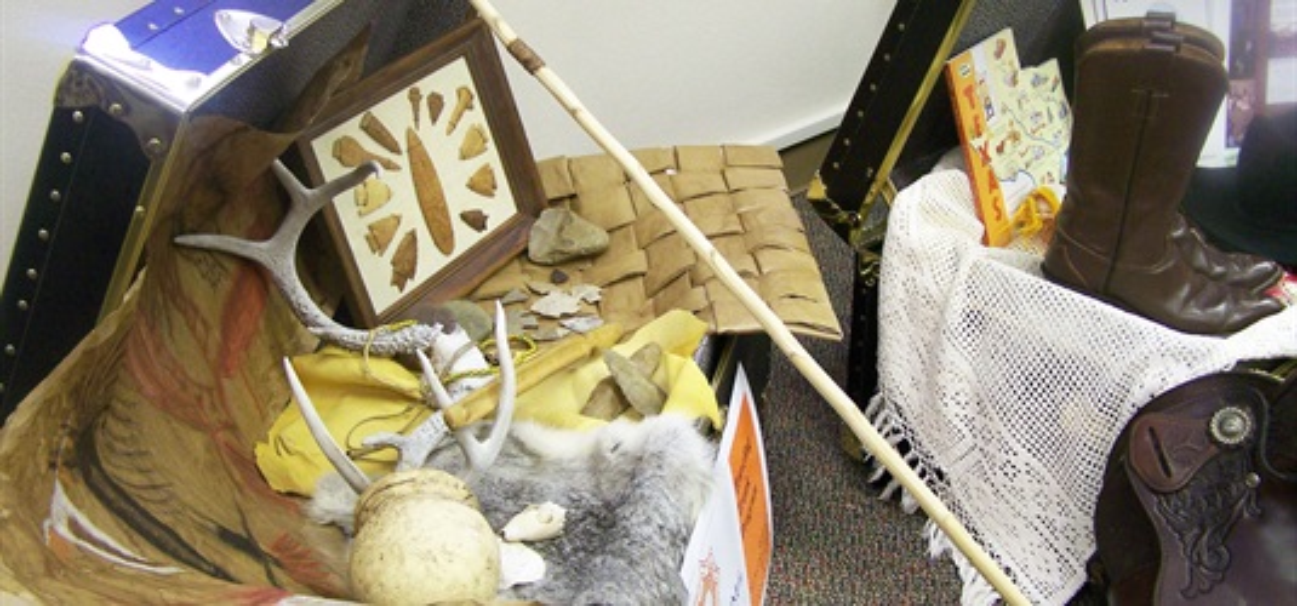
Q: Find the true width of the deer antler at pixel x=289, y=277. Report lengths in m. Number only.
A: 0.15
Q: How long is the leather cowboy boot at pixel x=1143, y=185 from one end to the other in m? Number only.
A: 0.30
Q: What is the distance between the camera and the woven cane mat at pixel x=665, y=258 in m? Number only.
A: 1.94
